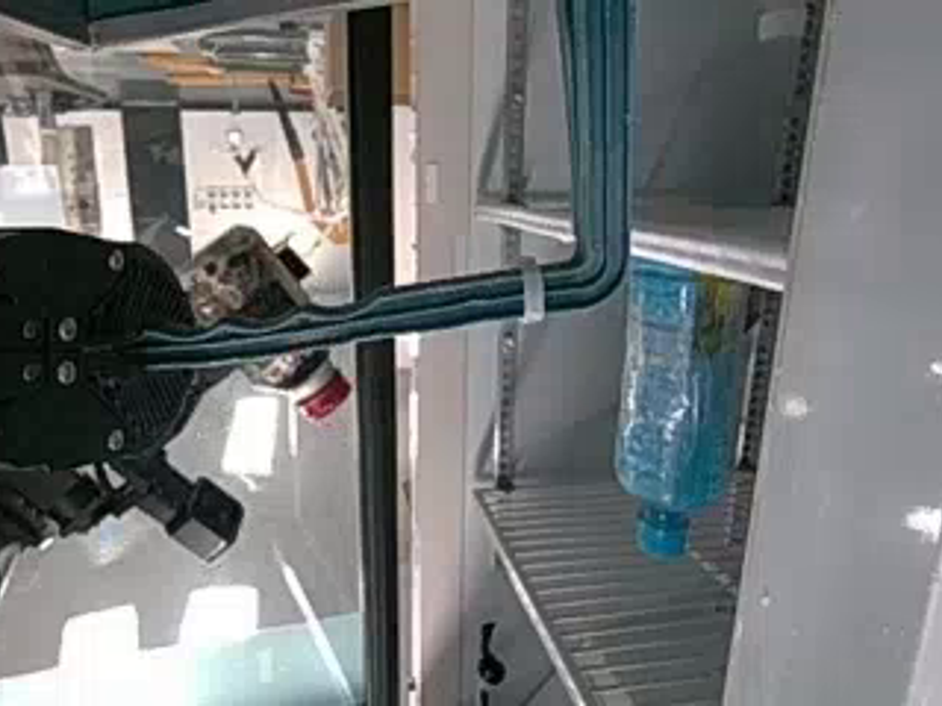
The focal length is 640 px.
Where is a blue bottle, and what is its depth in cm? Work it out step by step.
Pixel: (681, 401)
Opposite edges: (623, 407), (740, 417)
Span in pixels = sqrt((740 - 623)^2 + (417 - 407)^2) = 117 px
True span: about 6.8 cm
Depth = focal length * true span / span in pixels = 640 * 6.8 / 117 = 37.2 cm
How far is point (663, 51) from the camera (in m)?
0.582
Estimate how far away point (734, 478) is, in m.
0.698
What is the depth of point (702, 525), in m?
0.724
